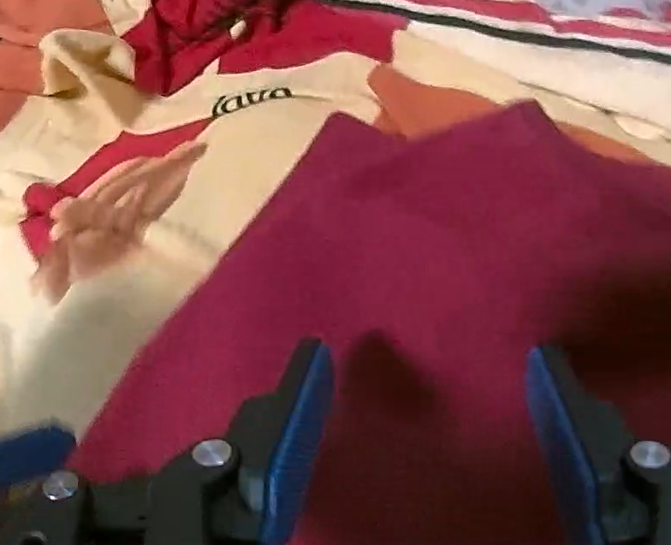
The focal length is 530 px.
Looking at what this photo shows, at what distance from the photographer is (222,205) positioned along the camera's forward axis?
0.232 m

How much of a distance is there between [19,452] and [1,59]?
0.303m

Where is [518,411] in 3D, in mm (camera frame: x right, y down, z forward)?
(45, 36, 125)

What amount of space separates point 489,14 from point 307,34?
0.118 metres

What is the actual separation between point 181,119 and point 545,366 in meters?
0.264

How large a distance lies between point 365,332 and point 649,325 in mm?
79

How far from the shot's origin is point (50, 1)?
0.320 m

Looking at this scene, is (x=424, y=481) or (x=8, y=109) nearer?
(x=424, y=481)

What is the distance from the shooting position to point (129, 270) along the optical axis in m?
0.225

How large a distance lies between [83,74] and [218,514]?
0.986 feet

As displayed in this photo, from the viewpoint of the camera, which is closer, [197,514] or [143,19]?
[197,514]

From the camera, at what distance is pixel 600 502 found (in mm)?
67

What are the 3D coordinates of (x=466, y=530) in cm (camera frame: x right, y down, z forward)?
(2.9, 6.3, 11.3)

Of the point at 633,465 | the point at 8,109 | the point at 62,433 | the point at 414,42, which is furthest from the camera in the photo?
the point at 8,109

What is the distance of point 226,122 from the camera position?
0.267 metres

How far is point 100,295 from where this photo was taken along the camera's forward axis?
0.732 feet

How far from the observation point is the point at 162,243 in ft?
0.738

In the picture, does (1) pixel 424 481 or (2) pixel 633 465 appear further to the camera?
(1) pixel 424 481

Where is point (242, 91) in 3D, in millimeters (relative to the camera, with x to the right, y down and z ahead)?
(-58, -105, 297)

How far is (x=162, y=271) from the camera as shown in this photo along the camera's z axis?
22.0cm

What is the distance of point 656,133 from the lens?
0.208m

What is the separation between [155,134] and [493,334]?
0.811 ft

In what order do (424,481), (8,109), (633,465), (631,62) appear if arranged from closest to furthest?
(633,465) < (424,481) < (631,62) < (8,109)
